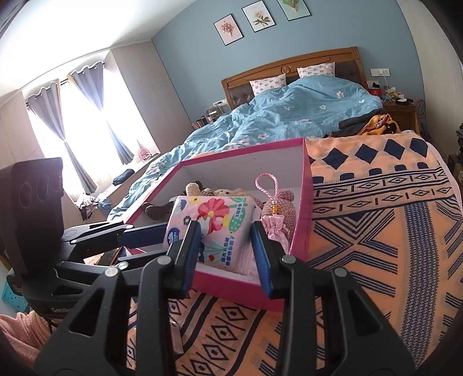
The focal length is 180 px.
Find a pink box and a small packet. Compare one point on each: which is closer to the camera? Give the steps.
Pink box: at (232, 169), depth ≈ 36.6 cm
Small packet: at (224, 218), depth ≈ 12.0 cm
Depths: 12.0 < 36.6
Closer to the camera: small packet
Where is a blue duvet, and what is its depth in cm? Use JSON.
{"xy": [311, 106], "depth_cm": 117.8}
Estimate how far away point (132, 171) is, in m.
2.15
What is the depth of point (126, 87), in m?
1.96
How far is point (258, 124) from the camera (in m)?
1.01
